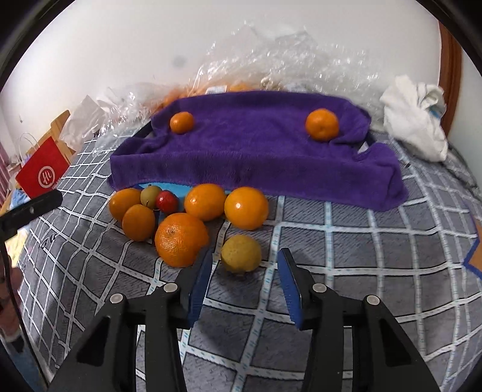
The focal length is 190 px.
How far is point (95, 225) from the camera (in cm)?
16.6
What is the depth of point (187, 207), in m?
0.147
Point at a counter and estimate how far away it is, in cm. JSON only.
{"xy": [346, 256], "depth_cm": 12.0}
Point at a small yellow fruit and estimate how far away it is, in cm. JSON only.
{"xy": [241, 254], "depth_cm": 11.1}
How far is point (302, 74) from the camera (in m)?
0.306
